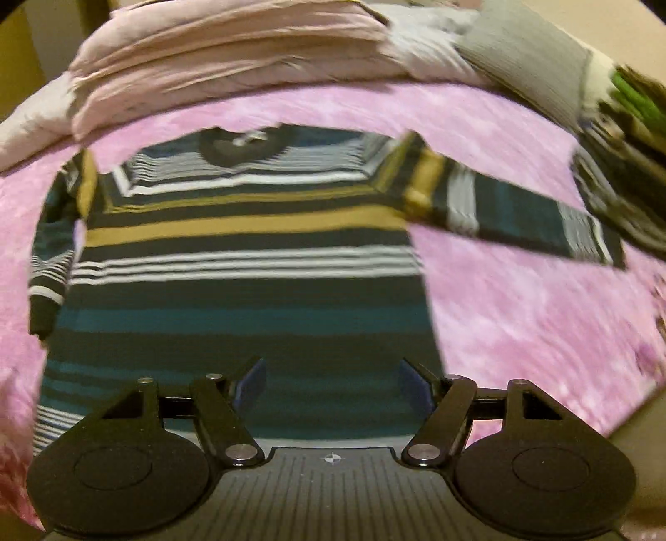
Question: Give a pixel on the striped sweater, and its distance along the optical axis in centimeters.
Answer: (249, 266), 33.5 centimeters

